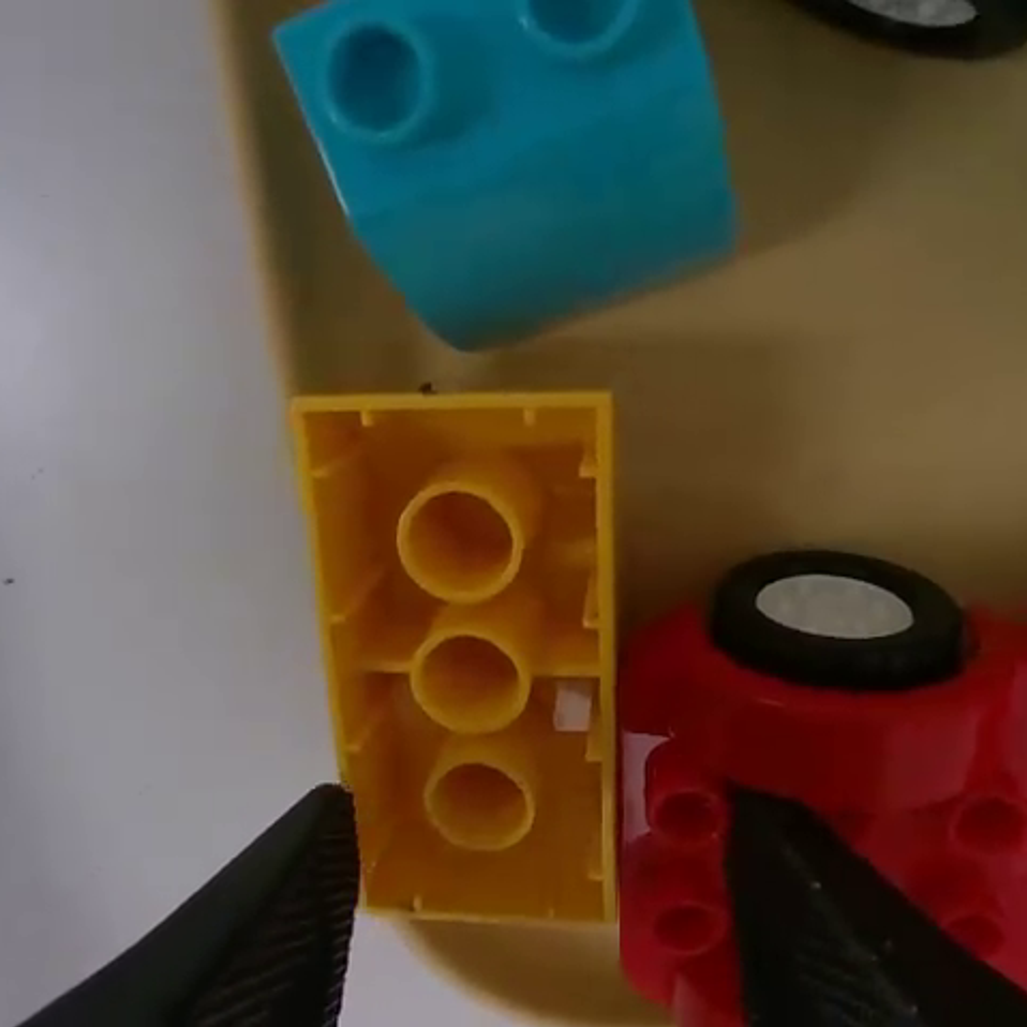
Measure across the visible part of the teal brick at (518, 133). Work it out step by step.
Actual size ≈ 3.3 cm
Edges: (339, 201), (708, 62)
Apparent size = √((708 − 339)² + (201 − 62)²) = 394 px
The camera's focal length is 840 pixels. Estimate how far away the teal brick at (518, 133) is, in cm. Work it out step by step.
Distance = focal length × actual size ÷ apparent size = 840 × 3.3 ÷ 394 = 7.0 cm
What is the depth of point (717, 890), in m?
0.092
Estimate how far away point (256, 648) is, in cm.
12.5
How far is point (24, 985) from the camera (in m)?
0.153
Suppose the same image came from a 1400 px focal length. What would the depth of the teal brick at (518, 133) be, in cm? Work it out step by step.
Distance = focal length × actual size ÷ apparent size = 1400 × 3.3 ÷ 394 = 11.7 cm
